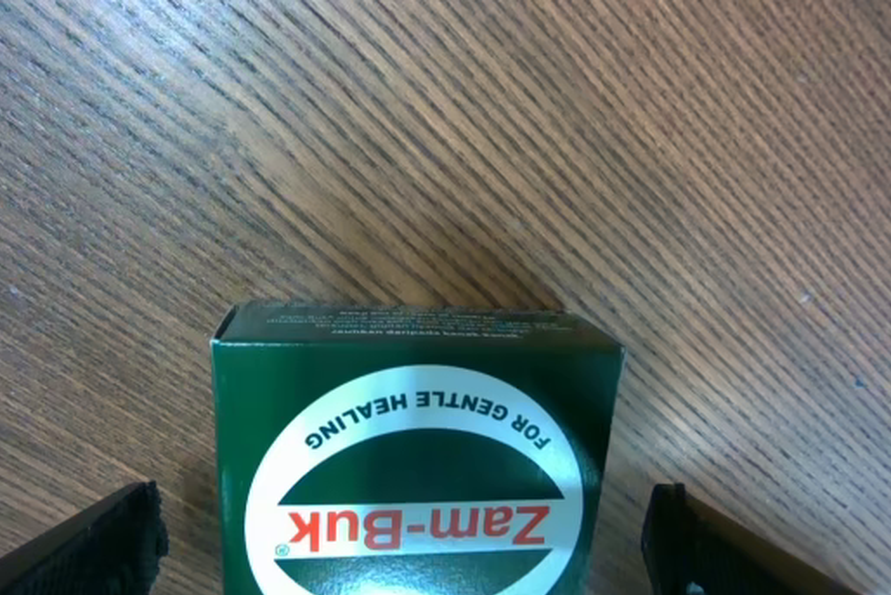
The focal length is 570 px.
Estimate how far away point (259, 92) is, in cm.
9.7
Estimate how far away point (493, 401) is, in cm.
8.8
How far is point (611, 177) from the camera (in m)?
0.11
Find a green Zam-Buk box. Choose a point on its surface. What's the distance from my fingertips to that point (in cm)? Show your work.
Where the fingertips would meet: pixel (403, 512), depth ≈ 9.5 cm
Green Zam-Buk box: pixel (415, 417), depth ≈ 8.7 cm
Forward = object depth - fingertip depth = 8.7 - 9.5 = -0.8 cm
Right of the fingertips ≈ 0.2 cm
Down from the fingertips ≈ -1.8 cm
Distance = √(forward² + right² + down²) = √((-0.8)² + 0.2² + (-1.8)²) = 2.0 cm
